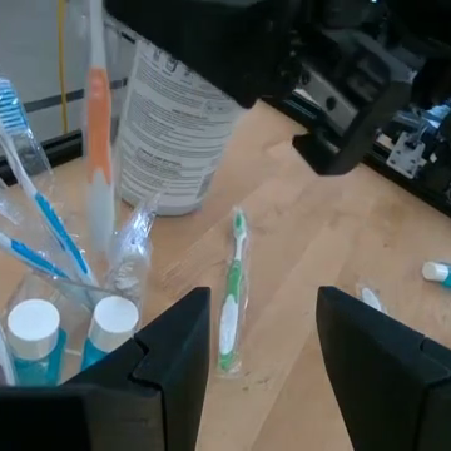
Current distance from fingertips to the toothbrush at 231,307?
Close to 243 millimetres.
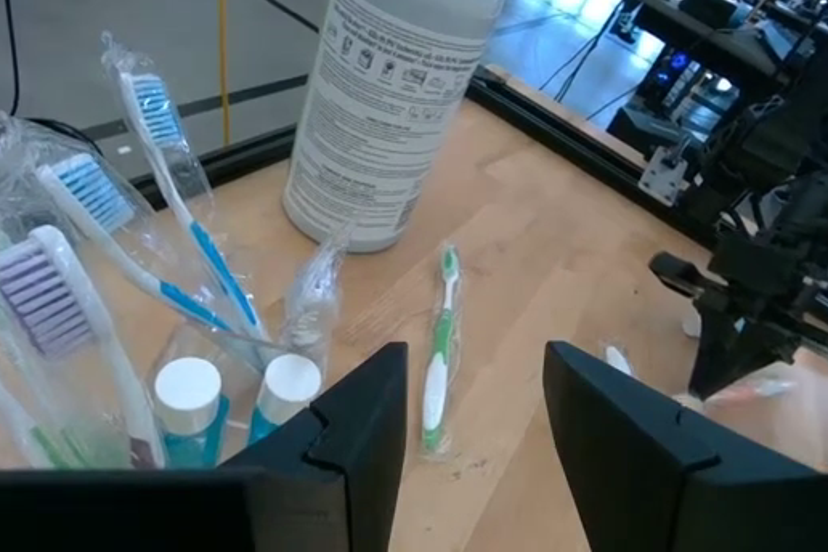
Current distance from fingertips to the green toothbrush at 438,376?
Close to 241 millimetres.
